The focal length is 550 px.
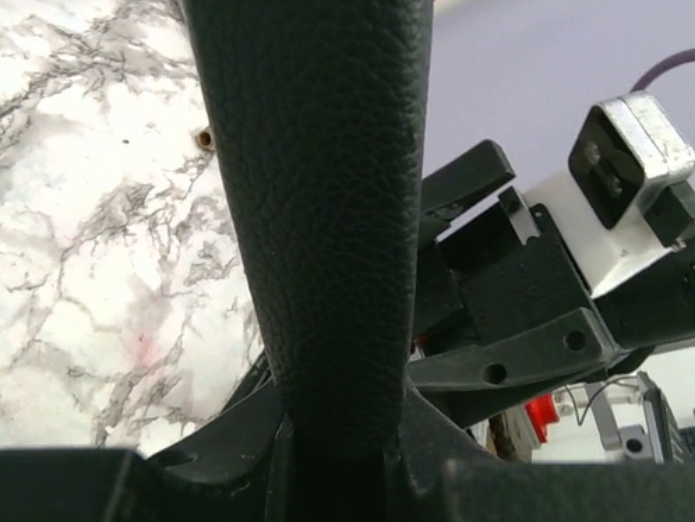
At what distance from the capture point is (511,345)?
208 mm

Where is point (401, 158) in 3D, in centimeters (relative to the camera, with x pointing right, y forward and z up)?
(0.6, 6.2, 1.1)

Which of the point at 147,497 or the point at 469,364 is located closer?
the point at 147,497

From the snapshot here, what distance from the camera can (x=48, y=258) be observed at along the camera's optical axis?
41.8cm

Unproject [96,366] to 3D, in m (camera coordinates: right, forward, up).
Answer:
(-0.193, 0.424, -0.082)

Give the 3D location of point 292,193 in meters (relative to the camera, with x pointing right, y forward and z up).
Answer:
(-0.006, 0.063, 0.008)

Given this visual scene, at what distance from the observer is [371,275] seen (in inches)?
2.72

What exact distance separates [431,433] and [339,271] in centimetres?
3.4

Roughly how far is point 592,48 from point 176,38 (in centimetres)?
49.3

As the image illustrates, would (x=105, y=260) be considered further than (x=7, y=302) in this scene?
Yes

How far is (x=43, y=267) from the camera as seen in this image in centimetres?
41.3

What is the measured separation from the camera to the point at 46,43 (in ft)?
1.579

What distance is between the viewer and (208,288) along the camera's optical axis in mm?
562

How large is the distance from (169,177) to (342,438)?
20.58 inches

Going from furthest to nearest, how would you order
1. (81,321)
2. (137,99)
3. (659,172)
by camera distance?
(137,99) > (81,321) > (659,172)

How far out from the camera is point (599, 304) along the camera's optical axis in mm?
269

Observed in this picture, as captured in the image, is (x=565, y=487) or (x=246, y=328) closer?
(x=565, y=487)

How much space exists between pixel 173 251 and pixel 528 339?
16.00 inches

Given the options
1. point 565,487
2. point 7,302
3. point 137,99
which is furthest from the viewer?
point 137,99

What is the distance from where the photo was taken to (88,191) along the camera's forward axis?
469 mm

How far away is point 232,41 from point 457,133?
73.7 centimetres

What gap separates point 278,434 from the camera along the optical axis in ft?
0.277

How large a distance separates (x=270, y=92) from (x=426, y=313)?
0.209 metres
